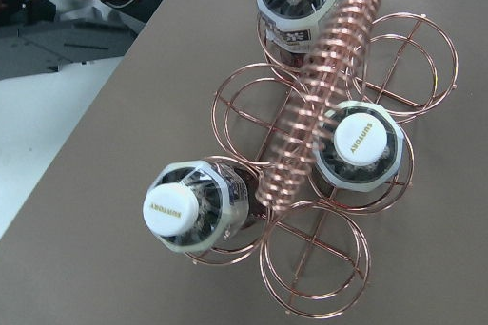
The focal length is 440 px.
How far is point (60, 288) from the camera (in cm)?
47.6
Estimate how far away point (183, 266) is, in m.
0.47
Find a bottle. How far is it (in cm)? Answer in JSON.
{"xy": [359, 160], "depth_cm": 25.9}
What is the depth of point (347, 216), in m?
0.46
